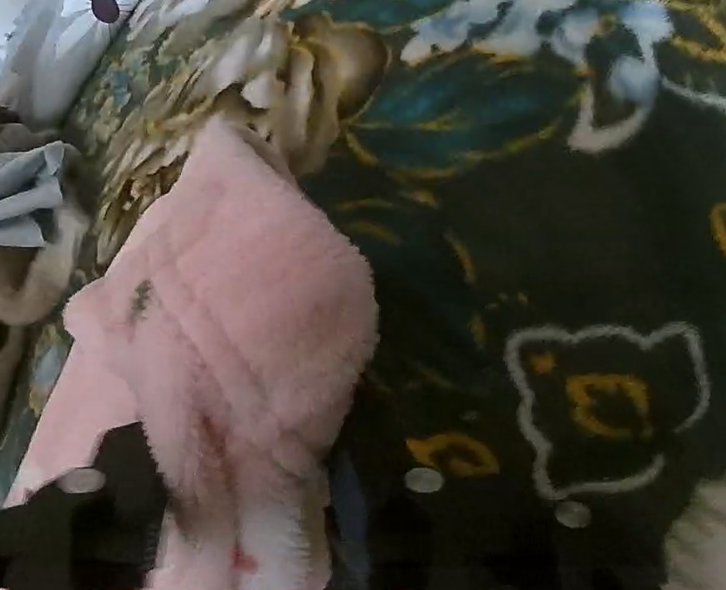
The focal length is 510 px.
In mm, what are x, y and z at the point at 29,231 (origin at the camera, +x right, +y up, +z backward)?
(-231, 42, -299)

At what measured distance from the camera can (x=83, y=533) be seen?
6.5 cm

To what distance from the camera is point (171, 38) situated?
0.339 metres

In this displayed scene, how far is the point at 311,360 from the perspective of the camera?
0.325 ft

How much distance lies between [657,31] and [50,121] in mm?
531

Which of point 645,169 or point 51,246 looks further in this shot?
point 51,246

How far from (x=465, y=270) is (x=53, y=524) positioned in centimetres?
12.2

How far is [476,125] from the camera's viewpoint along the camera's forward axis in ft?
0.517

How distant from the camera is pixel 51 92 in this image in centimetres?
42.7

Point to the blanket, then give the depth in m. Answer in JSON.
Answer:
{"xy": [620, 199], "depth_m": 0.123}

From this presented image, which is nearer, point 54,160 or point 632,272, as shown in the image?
point 632,272

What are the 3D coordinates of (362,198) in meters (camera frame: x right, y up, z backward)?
(0.000, 0.034, -0.178)

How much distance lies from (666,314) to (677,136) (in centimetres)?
4.7

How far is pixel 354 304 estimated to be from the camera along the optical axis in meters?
0.107

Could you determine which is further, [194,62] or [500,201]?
[194,62]

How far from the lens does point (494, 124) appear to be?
0.154 meters

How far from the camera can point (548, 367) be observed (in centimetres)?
12.6

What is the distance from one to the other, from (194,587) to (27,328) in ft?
1.147
